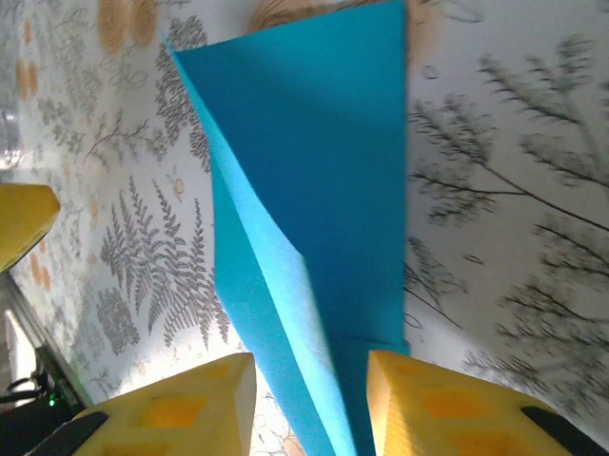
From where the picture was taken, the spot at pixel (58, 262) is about 357 mm away.
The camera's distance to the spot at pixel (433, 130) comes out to 100 mm.
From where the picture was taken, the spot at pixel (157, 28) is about 184 mm away.
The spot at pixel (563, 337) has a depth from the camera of 86 mm.
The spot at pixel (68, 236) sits 325 mm from the camera.
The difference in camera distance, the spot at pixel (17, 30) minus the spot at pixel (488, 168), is 251 mm.
